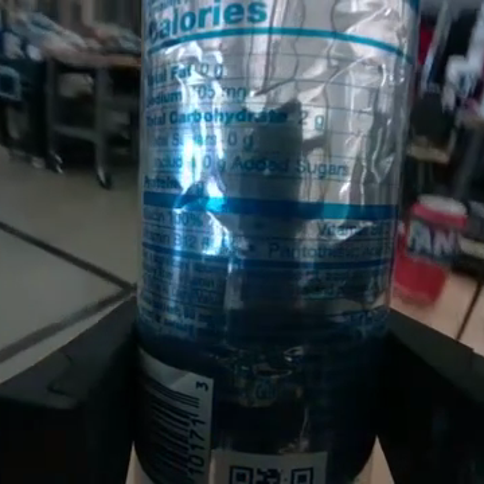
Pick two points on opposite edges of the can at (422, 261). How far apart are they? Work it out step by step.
Physical size ≈ 13.1 cm
Opposite edges: (411, 302), (440, 197)
Apparent size = √((440 − 411)² + (302 − 197)²) = 109 px
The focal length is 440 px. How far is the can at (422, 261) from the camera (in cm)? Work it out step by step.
Distance = focal length × physical size ÷ apparent size = 440 × 13.1 ÷ 109 = 52.9 cm
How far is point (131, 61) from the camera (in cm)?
323.4
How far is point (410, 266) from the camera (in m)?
0.523
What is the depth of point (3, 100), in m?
3.435
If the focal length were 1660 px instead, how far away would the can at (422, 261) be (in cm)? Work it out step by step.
Distance = focal length × physical size ÷ apparent size = 1660 × 13.1 ÷ 109 = 199.5 cm
